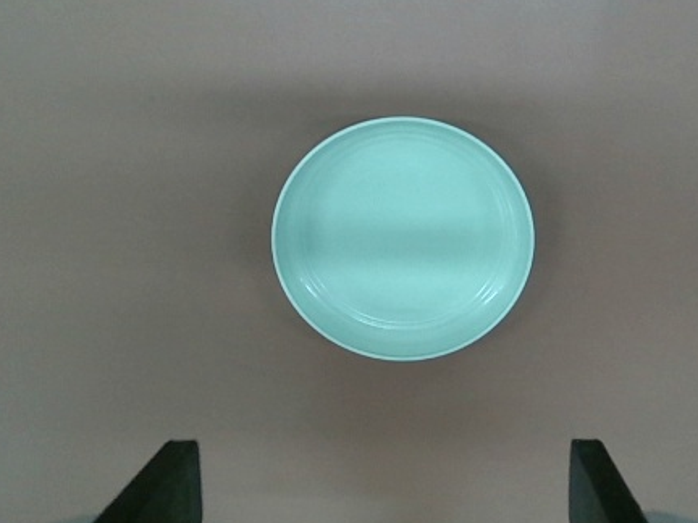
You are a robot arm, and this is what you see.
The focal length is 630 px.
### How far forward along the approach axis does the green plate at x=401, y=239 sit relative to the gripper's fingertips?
33.8 centimeters

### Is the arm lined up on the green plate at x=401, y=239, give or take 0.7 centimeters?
No

